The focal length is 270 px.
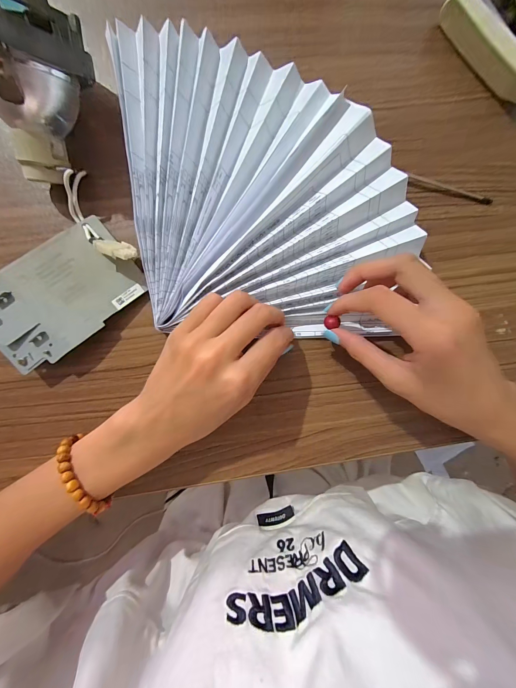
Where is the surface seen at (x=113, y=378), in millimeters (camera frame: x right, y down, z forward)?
(-113, 27, 214)

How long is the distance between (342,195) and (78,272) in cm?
20.0

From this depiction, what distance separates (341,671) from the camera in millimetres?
135

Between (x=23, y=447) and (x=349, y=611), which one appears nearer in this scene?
(x=349, y=611)

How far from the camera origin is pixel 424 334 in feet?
0.494

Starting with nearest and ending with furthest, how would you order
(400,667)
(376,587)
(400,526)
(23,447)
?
(400,667), (376,587), (23,447), (400,526)

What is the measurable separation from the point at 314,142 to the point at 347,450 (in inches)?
9.44

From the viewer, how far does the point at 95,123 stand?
0.659 ft

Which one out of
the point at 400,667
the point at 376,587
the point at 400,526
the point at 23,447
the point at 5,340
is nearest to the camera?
the point at 400,667

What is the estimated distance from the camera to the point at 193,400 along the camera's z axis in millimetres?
158

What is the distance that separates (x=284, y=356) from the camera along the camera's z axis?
8.67 inches

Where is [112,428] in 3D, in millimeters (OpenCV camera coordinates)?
(-92, 53, 173)

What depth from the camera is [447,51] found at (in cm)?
21.5

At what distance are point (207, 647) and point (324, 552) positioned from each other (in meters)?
0.089

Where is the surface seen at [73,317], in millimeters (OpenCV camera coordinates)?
(-131, -19, 194)

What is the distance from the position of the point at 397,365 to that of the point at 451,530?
0.196 metres

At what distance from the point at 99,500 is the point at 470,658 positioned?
21.3 centimetres

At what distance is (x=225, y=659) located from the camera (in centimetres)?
15.0

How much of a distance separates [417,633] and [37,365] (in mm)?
278

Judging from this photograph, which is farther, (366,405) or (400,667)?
(366,405)

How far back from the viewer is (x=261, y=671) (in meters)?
0.147

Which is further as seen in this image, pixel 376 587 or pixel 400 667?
pixel 376 587

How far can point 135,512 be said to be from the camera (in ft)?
3.182
